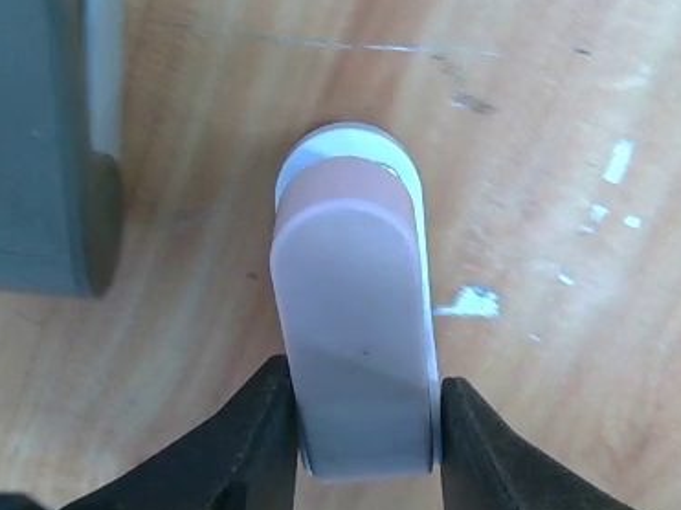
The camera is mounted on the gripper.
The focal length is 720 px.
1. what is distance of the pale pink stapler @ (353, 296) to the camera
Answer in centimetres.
around 10.4 cm
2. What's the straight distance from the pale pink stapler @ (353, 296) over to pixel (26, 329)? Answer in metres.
around 0.088 m
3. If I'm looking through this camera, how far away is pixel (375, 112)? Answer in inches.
around 5.5 in
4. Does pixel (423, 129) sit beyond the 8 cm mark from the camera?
yes
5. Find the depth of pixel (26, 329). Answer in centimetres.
around 15.6 cm
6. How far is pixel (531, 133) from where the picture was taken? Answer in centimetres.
around 14.2 cm
